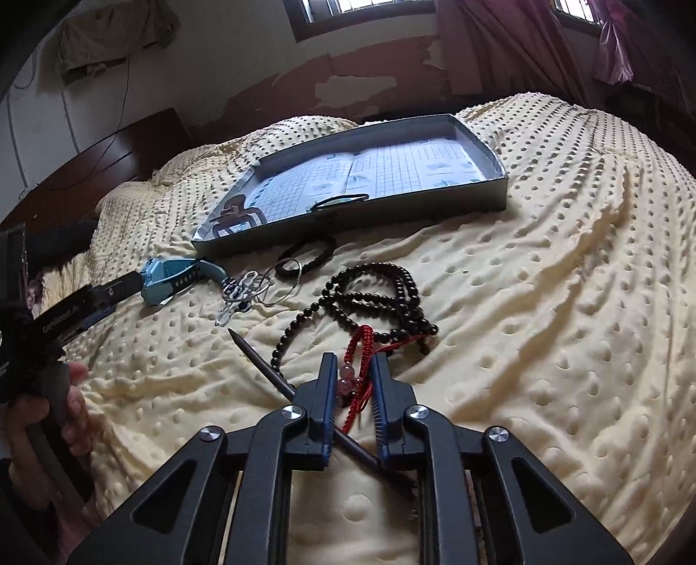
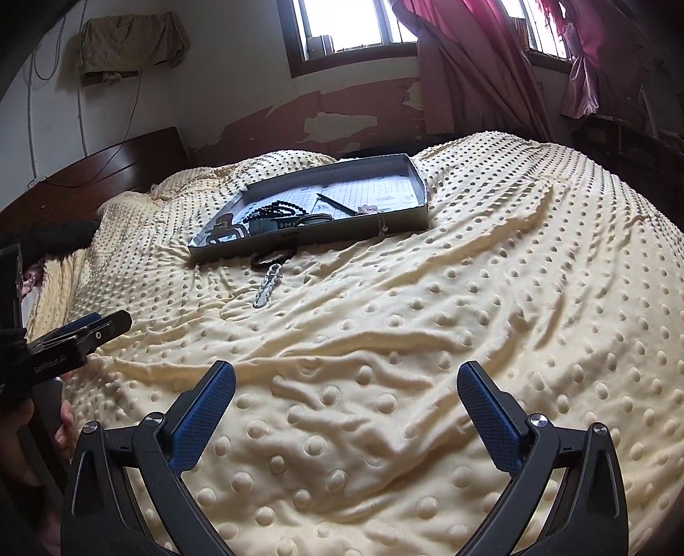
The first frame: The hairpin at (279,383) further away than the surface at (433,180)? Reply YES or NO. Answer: NO
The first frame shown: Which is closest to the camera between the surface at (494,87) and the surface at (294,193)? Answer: the surface at (294,193)
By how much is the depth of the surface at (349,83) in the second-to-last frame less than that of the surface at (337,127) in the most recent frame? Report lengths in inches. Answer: 8.4 inches
